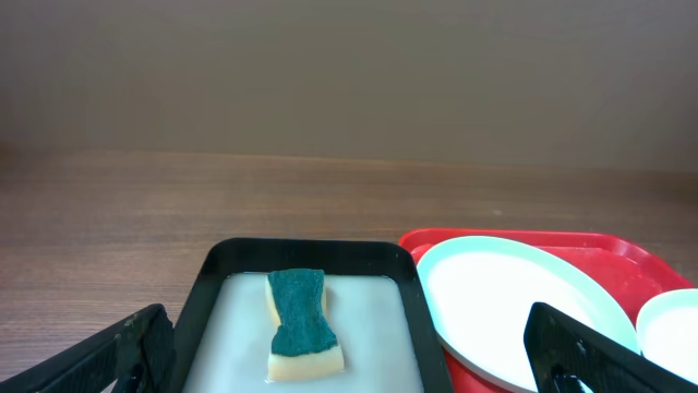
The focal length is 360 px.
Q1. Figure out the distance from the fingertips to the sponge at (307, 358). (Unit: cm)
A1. 17.6 centimeters away.

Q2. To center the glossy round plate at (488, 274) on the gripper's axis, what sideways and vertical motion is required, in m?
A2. The gripper should go 0.147 meters right and 0.166 meters down.

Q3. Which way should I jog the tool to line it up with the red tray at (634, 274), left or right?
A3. Right, no doubt.

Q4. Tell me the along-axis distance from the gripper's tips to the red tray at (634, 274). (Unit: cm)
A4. Close to 24.5 centimeters.

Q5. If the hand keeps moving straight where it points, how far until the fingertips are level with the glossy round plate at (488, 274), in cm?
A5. Approx. 23.0 centimeters.

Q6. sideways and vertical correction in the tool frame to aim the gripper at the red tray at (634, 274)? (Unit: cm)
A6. To line the gripper up with the red tray at (634, 274) in its own frame, it should move 31.9 centimeters right and 17.8 centimeters down.

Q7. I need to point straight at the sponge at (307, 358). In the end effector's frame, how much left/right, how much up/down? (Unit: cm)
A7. To line the gripper up with the sponge at (307, 358) in its own frame, it should move 3.0 centimeters left and 14.0 centimeters down.

